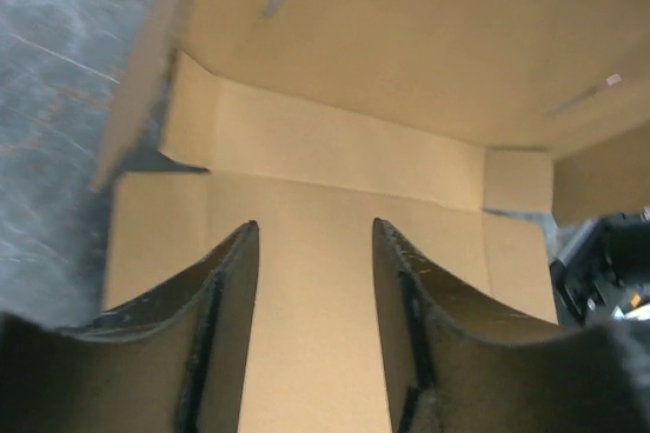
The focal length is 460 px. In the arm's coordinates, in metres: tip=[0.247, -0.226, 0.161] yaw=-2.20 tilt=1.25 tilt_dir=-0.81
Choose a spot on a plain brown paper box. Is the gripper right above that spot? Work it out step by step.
Plain brown paper box: at (429, 87)
Where the gripper would land: (196, 276)
Error right in the picture ≈ 0.139 m
Error up in the picture ≈ 0.132 m
Picture right, in the arm's axes = (cos(yaw), sin(yaw)) = (cos(-2.20), sin(-2.20)) = (-0.589, -0.808)
Picture up, in the arm's axes = (-sin(yaw), cos(yaw)) = (0.808, -0.589)
Move = error right * picture right + error up * picture up = 0.139 * (-0.589, -0.808) + 0.132 * (0.808, -0.589) = (0.025, -0.190) m
New position = tip + move = (0.247, -0.226) + (0.025, -0.190) = (0.272, -0.416) m
Length of the move = sqrt(0.025^2 + (-0.190)^2) = 0.192 m
Lined up (within 0.02 m)? 0.192 >= 0.02, so no
